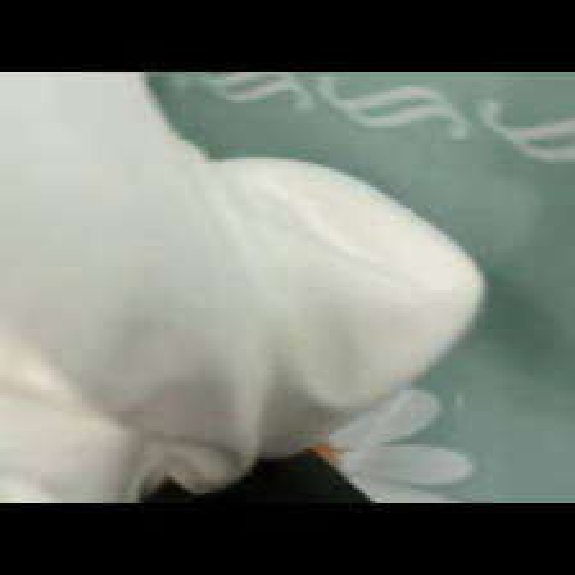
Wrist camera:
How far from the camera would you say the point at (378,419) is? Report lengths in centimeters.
About 16.6cm.
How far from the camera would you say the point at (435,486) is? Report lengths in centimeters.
About 16.5cm.
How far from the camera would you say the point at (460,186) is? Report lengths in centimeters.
About 12.2cm.
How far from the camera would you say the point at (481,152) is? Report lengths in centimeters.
About 11.7cm.
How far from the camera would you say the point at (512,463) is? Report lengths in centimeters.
About 14.7cm.
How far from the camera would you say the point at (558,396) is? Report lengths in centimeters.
About 13.1cm.
